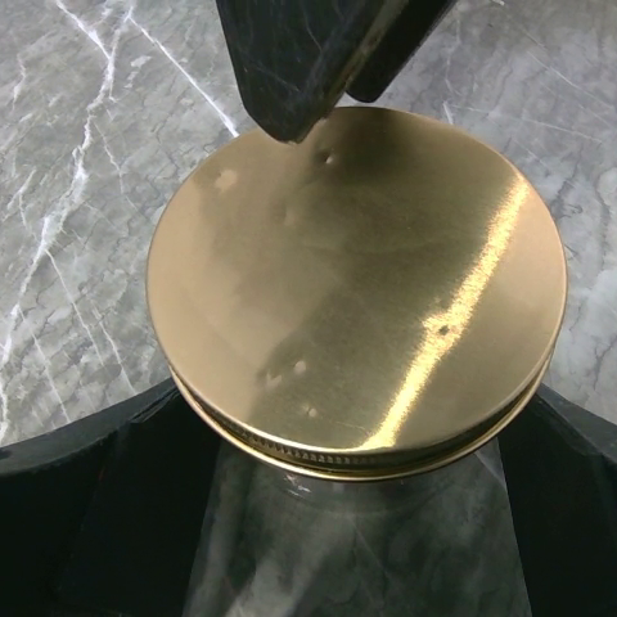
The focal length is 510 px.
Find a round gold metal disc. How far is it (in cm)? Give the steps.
Location: (357, 282)
Edges: (164, 348), (559, 240)
Span in pixels = √((559 − 164)² + (348 − 240)²) = 409 px
Actual span ≈ 7.7 cm
Depth = focal length × actual span / span in pixels = 510 × 7.7 / 409 = 9.6 cm
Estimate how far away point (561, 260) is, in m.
0.098
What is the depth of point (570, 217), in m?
0.191
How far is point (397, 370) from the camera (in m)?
0.086
